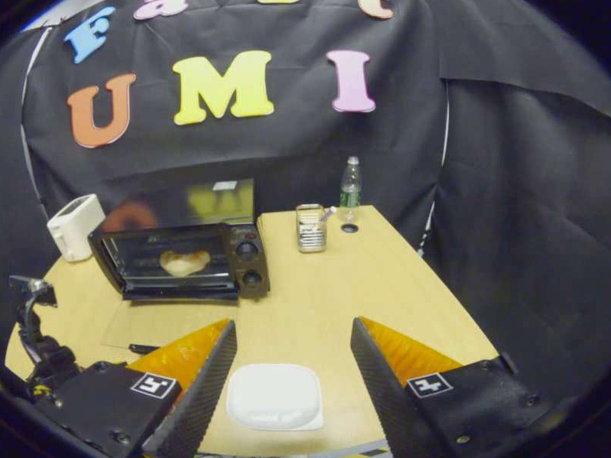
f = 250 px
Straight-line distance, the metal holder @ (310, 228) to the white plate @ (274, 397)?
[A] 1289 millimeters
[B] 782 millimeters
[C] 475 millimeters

[C]

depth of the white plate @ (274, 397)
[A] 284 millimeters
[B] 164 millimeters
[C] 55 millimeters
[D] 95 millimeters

[A]

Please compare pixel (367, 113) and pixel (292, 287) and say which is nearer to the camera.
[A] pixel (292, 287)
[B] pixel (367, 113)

[A]

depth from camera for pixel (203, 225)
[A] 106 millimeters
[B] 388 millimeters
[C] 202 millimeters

[B]

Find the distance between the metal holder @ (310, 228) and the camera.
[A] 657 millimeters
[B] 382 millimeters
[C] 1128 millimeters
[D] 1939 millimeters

[A]

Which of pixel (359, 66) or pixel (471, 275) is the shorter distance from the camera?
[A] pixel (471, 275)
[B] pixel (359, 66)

[B]

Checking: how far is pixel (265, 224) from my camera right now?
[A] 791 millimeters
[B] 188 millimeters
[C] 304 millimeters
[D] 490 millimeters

[A]

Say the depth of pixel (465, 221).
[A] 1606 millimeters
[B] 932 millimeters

[B]

